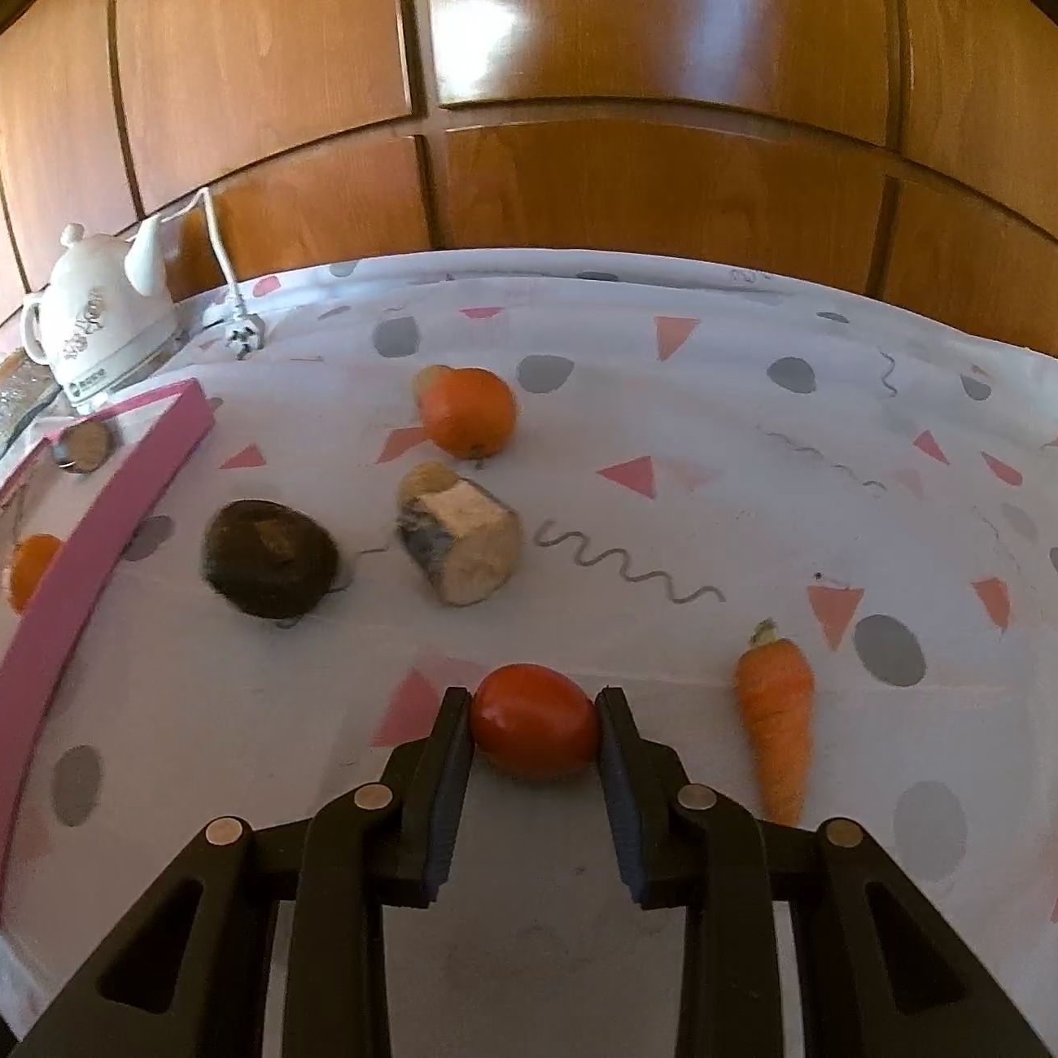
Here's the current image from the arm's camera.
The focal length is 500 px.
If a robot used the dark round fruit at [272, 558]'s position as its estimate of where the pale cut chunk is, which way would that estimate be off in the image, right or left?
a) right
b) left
b) left
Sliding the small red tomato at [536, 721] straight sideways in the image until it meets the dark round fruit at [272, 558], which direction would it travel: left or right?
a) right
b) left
b) left
